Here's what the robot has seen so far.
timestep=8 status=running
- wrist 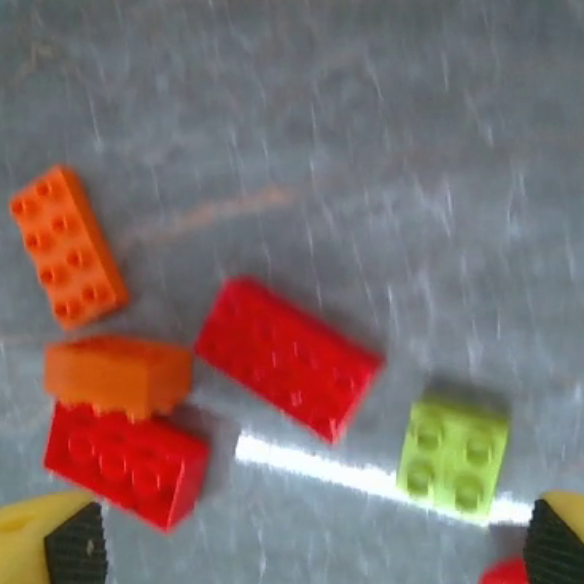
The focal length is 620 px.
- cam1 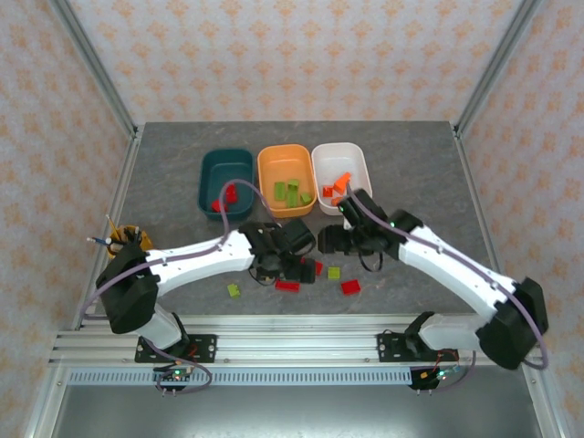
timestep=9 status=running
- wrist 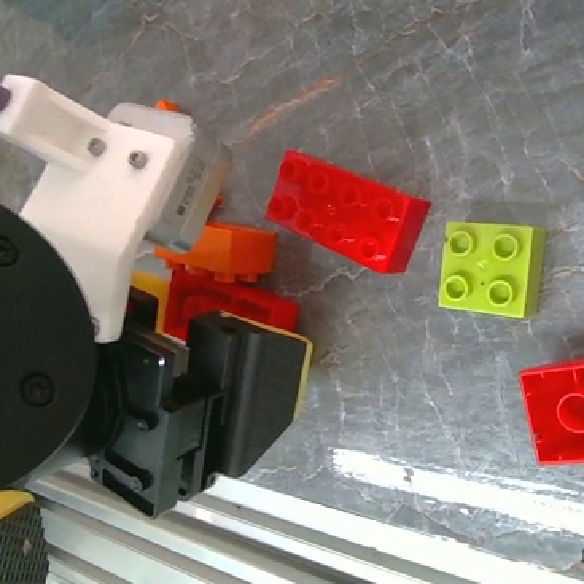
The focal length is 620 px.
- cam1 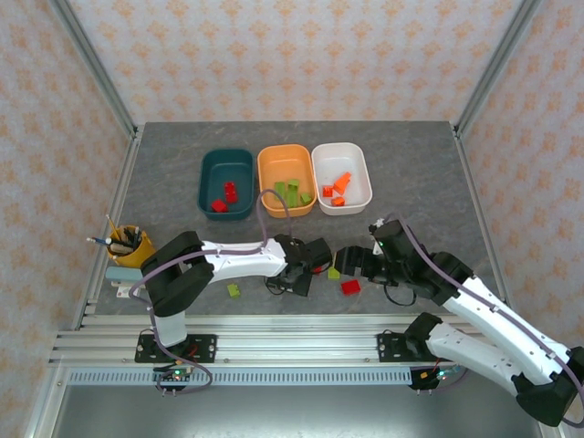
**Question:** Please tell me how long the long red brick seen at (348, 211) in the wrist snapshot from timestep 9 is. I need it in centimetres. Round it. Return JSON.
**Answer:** {"answer_cm": 7}

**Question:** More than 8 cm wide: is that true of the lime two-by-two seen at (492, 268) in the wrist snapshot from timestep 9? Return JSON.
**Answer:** {"answer": false}

